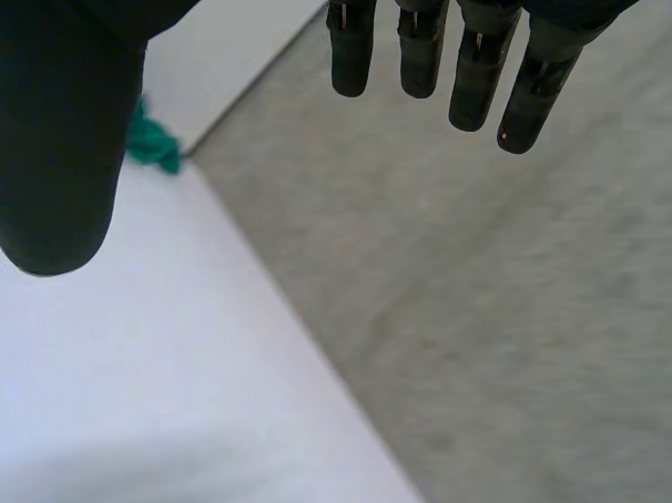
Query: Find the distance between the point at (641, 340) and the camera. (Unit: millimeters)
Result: The point at (641, 340) sits about 542 mm away.
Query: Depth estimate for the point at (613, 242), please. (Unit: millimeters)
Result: I'd say 582 mm.
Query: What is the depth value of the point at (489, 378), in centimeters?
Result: Close to 60.2 cm.
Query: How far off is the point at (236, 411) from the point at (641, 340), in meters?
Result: I'd say 0.496 m.
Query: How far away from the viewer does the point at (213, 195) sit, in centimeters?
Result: Roughly 90.6 cm from the viewpoint.
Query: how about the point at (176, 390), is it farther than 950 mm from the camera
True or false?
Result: False
